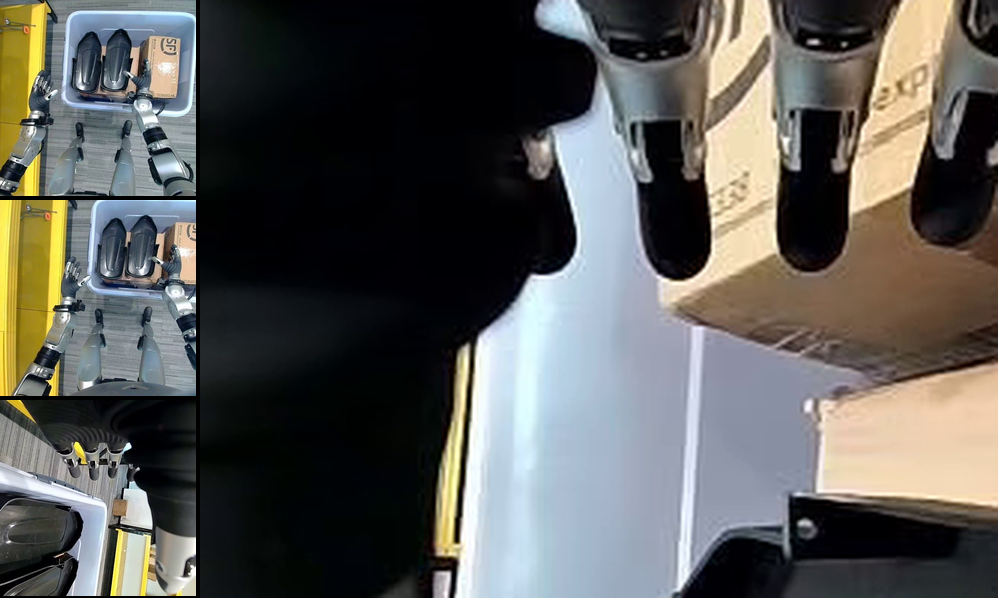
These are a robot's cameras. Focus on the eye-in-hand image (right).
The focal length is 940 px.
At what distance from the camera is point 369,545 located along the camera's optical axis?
2.53 inches

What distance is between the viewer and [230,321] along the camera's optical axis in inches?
2.15

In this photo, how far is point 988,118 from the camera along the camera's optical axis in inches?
5.09

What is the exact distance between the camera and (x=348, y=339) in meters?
0.06

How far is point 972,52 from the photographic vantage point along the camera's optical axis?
0.12 metres

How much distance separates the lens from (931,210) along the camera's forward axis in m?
0.15

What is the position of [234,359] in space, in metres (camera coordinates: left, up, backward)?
(0.019, -0.004, -0.055)

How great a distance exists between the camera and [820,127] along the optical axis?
146mm

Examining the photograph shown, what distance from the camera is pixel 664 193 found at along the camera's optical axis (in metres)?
0.16

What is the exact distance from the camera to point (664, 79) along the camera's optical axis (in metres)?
0.13

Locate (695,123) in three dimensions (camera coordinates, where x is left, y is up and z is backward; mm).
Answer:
(-15, 26, -148)
